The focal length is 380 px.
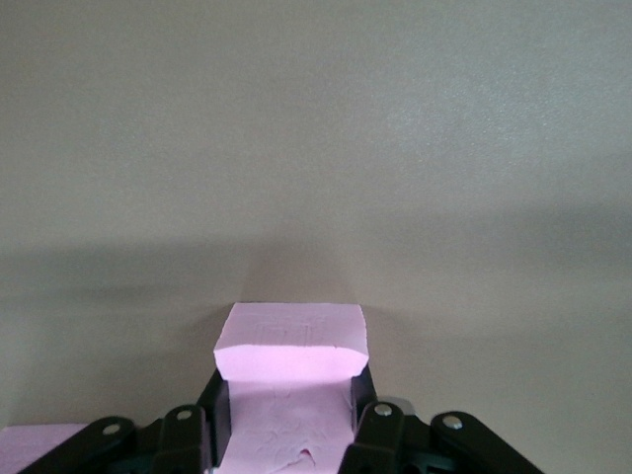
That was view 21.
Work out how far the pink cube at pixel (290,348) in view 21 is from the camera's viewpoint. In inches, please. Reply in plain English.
The pink cube at pixel (290,348) in view 21 is at a depth of 5.2 inches.
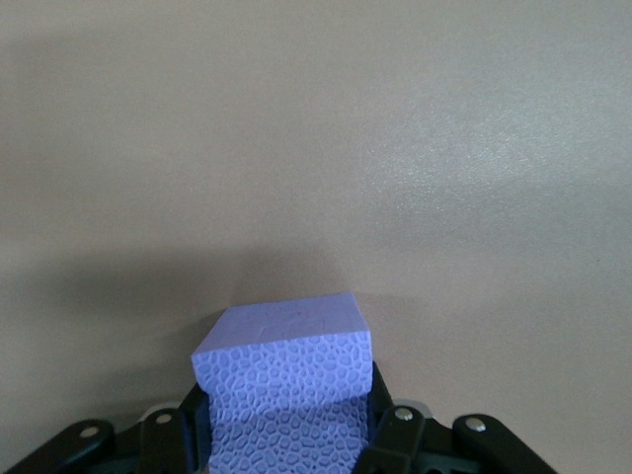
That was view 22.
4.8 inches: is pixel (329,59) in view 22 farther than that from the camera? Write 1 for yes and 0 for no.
1
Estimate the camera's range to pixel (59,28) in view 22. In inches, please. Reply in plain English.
Looking through the camera, pixel (59,28) in view 22 is about 7.0 inches away.
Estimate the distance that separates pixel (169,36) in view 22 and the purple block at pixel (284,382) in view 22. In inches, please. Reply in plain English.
The Euclidean distance from pixel (169,36) in view 22 to the purple block at pixel (284,382) in view 22 measures 6.4 inches.
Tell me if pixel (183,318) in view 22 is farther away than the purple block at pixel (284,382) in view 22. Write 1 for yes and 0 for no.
1
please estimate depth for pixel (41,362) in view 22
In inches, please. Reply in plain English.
The distance between the lens and pixel (41,362) in view 22 is 7.2 inches.
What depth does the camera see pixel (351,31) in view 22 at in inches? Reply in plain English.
Judging by eye, pixel (351,31) in view 22 is 7.0 inches from the camera.
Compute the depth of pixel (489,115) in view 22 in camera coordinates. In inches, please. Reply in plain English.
Pixel (489,115) in view 22 is at a depth of 7.1 inches.
